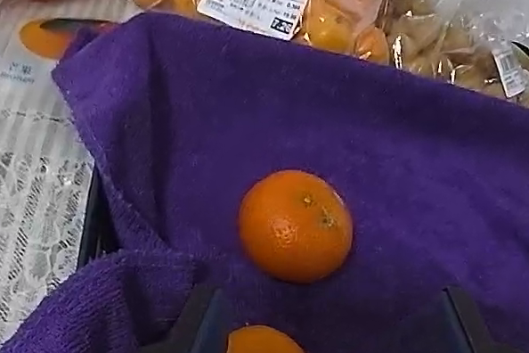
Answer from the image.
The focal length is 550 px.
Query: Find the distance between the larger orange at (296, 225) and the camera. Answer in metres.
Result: 0.184 metres
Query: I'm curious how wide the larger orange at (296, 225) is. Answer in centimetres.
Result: 4.0 centimetres
